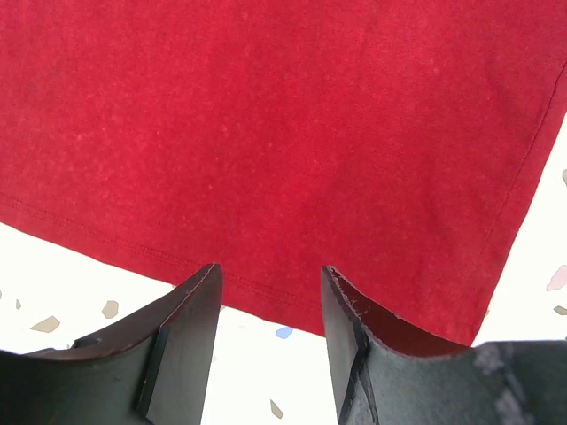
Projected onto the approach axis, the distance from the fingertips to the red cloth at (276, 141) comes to 11 cm.
